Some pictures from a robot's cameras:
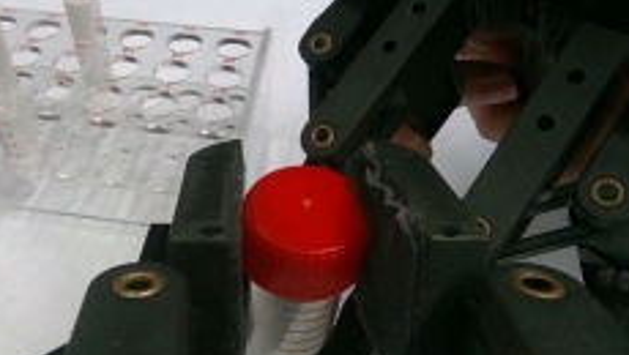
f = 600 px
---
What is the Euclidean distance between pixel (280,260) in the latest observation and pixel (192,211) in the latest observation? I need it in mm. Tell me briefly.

Roughly 14 millimeters in a straight line.

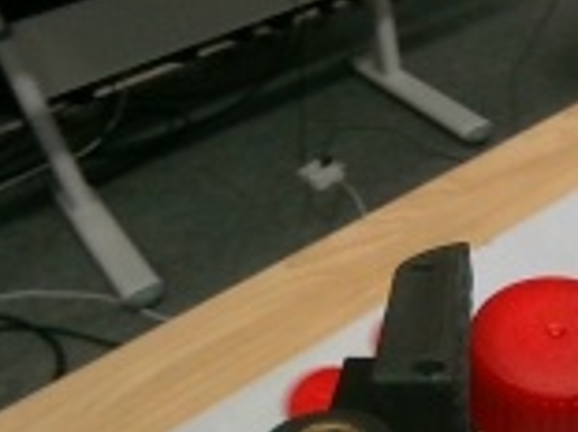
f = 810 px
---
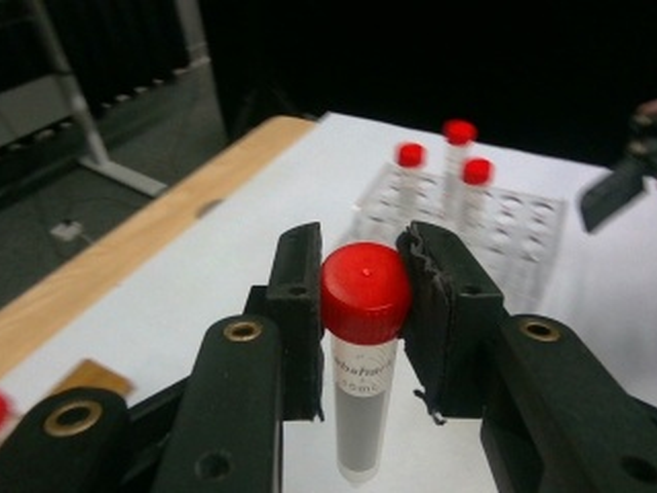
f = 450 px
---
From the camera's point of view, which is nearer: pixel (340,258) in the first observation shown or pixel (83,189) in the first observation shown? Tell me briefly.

Closer: pixel (340,258) in the first observation shown

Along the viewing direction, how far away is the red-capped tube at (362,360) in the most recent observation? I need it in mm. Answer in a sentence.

The depth is 92 millimeters.

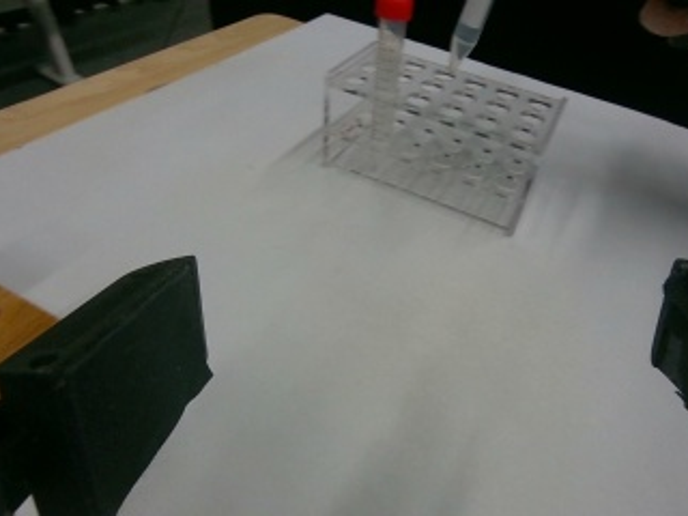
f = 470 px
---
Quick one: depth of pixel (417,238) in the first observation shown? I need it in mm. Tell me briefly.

Somewhere near 75 millimeters.

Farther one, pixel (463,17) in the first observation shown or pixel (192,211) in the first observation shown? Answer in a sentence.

I'd go with pixel (463,17) in the first observation shown.

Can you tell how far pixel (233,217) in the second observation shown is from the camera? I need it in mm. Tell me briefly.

About 1647 millimeters from the camera.

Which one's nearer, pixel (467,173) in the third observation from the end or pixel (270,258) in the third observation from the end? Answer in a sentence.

Pixel (467,173) in the third observation from the end is in front.

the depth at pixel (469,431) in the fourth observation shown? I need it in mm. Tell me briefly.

Roughly 221 millimeters from the viewpoint.

